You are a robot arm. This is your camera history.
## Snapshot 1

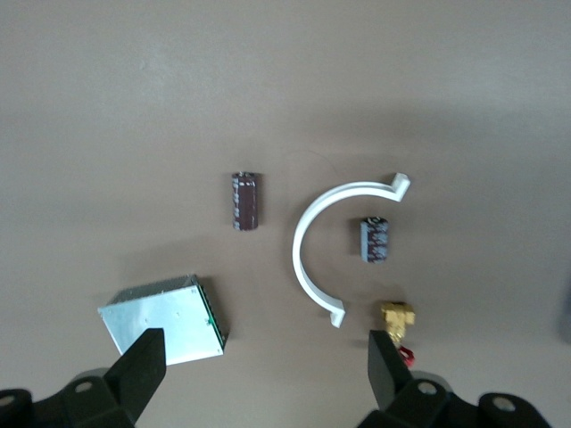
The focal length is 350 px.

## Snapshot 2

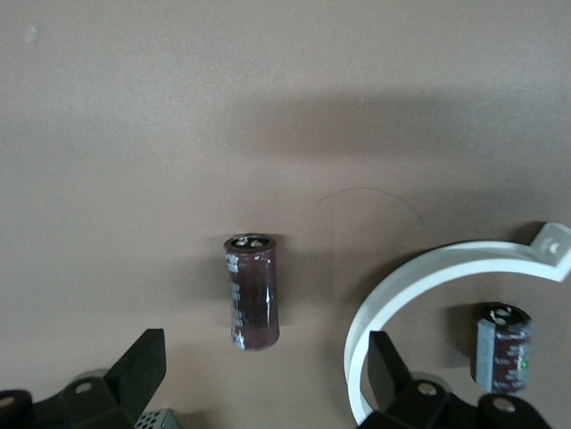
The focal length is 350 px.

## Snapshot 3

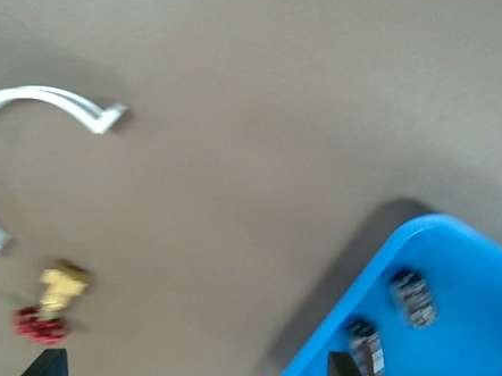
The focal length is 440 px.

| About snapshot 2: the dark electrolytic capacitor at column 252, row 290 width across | 2.5 cm |
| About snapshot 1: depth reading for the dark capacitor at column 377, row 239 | 38.4 cm |
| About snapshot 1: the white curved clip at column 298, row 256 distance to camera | 40.0 cm |
